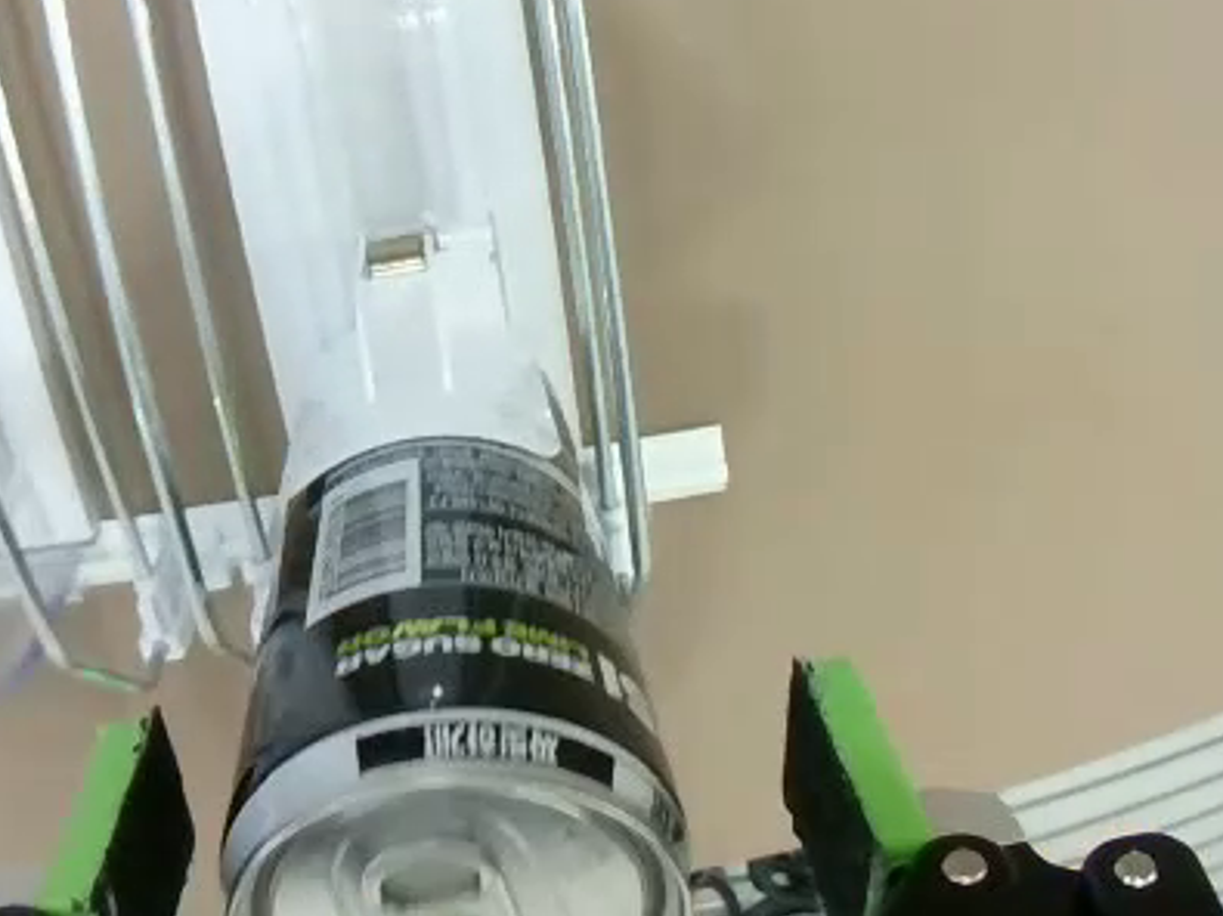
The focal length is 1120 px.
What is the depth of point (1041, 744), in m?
0.304
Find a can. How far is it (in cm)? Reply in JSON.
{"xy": [453, 833], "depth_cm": 11.5}
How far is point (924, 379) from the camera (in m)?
0.255
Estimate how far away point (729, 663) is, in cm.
28.4
